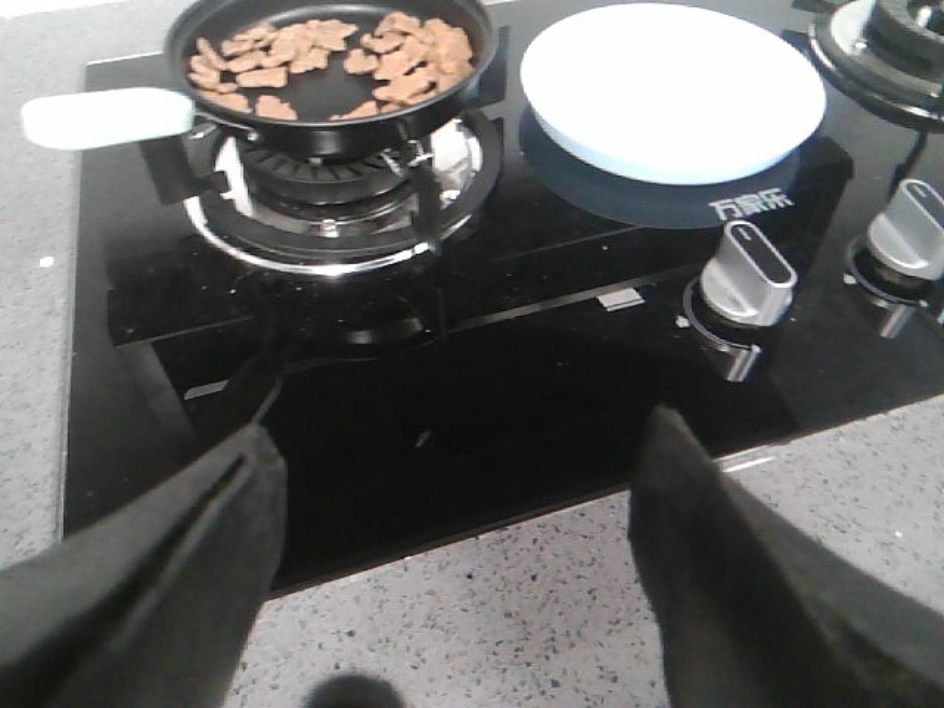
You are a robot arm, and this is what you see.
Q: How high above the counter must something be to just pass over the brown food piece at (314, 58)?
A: 2.7 in.
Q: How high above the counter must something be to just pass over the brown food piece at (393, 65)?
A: 2.7 in.
